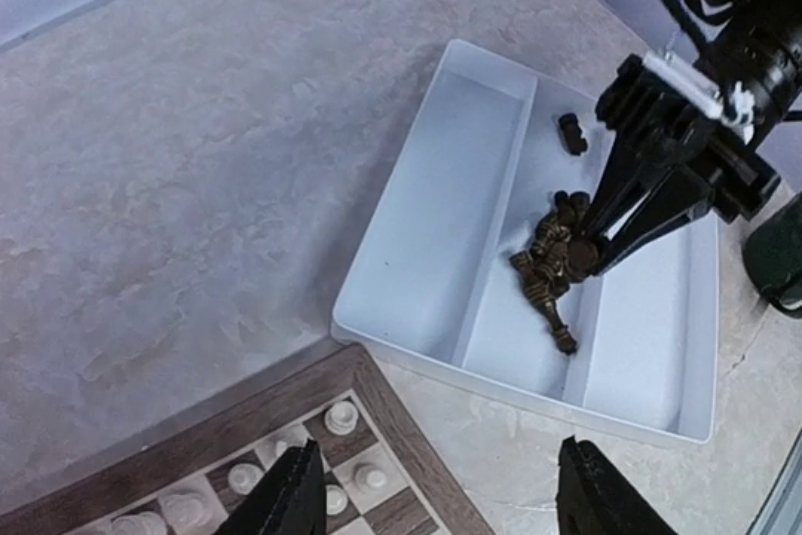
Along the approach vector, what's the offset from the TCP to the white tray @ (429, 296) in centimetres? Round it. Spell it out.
twenty-two centimetres
